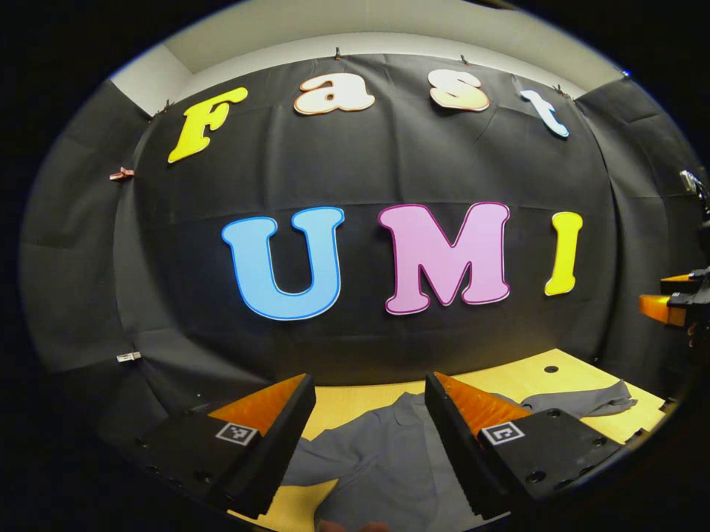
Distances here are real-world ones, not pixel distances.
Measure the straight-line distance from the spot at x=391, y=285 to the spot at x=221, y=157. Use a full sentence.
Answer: distance from the spot at x=391, y=285 to the spot at x=221, y=157 is roughly 0.654 m
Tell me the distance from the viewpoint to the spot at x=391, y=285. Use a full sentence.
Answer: In camera coordinates, the spot at x=391, y=285 has a depth of 0.594 m.
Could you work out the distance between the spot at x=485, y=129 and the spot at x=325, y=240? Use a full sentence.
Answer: From the spot at x=485, y=129 to the spot at x=325, y=240 it is 0.603 m.
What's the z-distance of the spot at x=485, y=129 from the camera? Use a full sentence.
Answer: The distance from the camera to the spot at x=485, y=129 comes out to 0.514 m.
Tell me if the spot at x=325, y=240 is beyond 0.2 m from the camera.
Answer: Yep.
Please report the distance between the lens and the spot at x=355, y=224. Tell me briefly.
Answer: The spot at x=355, y=224 sits 0.574 m from the camera.
